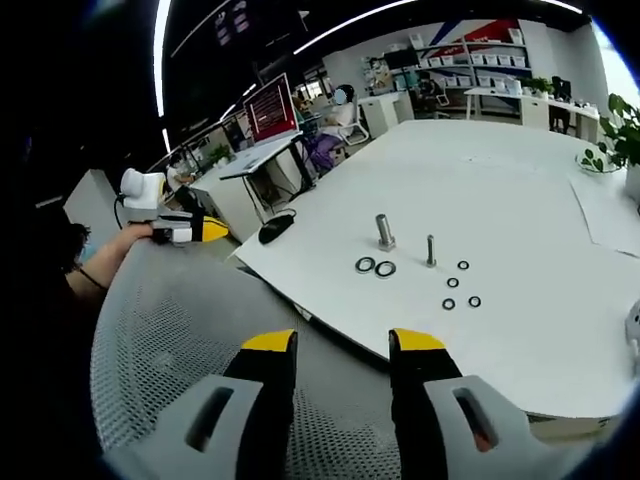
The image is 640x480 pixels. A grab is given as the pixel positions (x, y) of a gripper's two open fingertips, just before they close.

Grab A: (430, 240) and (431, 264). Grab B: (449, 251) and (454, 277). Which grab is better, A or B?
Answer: A

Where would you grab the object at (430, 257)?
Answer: [[418, 256], [443, 247]]

